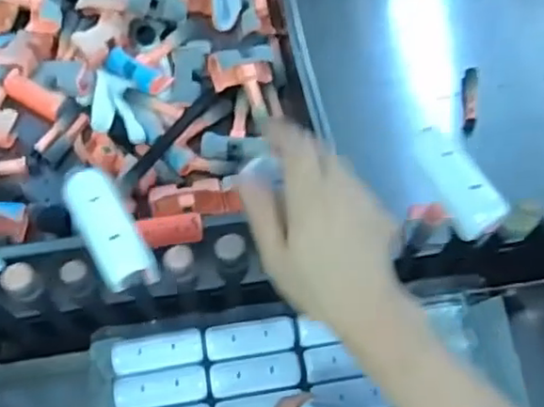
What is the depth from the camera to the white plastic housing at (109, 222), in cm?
38.6
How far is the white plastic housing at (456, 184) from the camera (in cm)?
40.8
